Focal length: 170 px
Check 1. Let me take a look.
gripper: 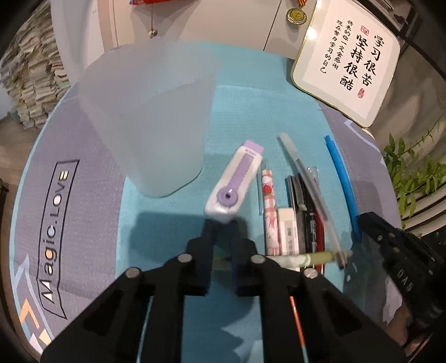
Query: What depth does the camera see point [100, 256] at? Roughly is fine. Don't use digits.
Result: four inches
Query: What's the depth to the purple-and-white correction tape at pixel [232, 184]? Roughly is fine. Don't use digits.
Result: five inches
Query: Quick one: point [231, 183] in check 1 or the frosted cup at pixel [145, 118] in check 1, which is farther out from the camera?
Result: point [231, 183] in check 1
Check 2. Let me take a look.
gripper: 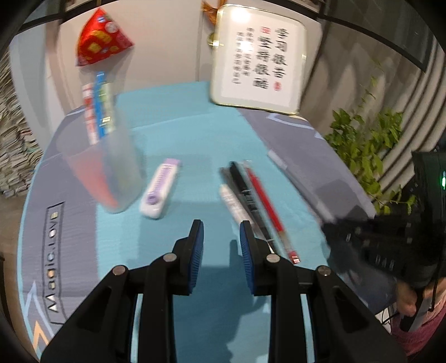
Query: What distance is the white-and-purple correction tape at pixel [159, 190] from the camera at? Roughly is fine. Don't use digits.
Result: seven inches
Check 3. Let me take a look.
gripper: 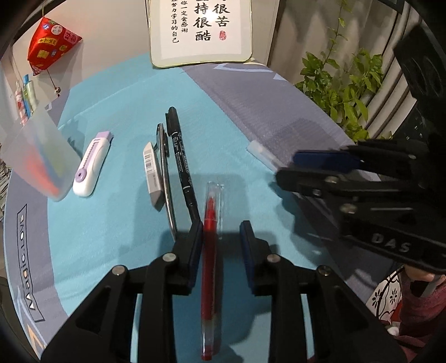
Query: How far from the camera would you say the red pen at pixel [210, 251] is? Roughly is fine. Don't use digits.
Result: four inches
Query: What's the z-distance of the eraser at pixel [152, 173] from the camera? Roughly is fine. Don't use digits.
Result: five inches
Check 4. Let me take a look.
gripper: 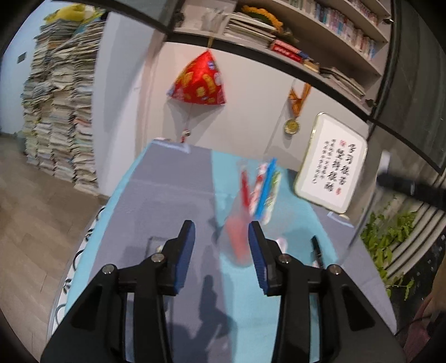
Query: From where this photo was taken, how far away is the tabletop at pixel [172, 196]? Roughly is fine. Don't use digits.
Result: twelve inches
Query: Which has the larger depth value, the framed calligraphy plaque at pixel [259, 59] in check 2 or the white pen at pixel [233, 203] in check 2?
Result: the framed calligraphy plaque
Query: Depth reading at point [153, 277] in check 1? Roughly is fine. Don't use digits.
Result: three inches
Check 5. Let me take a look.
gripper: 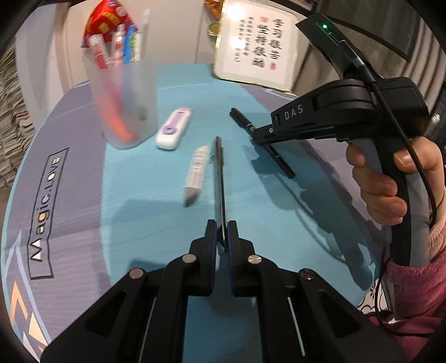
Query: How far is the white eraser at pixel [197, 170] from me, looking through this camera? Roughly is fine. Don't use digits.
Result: six inches
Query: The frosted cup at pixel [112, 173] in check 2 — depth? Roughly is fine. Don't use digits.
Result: five inches
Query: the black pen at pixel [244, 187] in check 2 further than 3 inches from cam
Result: yep
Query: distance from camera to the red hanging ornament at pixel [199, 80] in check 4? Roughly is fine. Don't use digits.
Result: sixteen inches
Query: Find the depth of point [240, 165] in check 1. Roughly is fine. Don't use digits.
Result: six inches
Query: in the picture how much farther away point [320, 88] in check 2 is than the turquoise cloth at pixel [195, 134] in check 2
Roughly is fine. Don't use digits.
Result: seventeen inches
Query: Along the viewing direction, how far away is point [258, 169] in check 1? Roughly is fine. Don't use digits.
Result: six inches
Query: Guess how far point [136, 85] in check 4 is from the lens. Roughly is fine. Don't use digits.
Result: nineteen inches
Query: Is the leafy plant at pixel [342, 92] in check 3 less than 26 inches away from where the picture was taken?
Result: yep
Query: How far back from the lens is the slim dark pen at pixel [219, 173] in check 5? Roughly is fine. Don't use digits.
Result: six inches
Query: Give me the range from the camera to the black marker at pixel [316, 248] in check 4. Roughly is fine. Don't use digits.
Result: eleven inches
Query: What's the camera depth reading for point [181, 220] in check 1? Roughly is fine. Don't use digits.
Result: five inches
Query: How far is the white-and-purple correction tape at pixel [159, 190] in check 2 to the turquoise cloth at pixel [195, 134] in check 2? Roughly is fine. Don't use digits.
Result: five inches
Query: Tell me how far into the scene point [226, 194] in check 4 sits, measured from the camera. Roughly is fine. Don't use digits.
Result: thirteen inches
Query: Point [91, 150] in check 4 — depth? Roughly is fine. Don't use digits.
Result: twenty-seven inches
